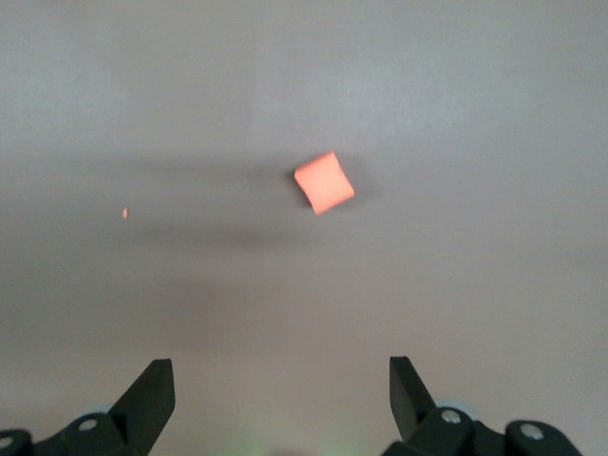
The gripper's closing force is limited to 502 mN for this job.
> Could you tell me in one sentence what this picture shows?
A plain grey surface with an orange block and a tiny orange speck on it, seen above the two black fingers of a gripper.
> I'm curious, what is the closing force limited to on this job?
The closing force is limited to 502 mN.
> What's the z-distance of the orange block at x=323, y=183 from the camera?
52.5 cm
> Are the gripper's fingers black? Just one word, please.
Yes
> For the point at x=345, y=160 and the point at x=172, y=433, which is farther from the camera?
the point at x=172, y=433
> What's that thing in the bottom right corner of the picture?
A black gripper finger
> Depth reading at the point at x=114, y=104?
52.1 cm
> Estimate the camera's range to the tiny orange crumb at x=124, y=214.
56.4 cm
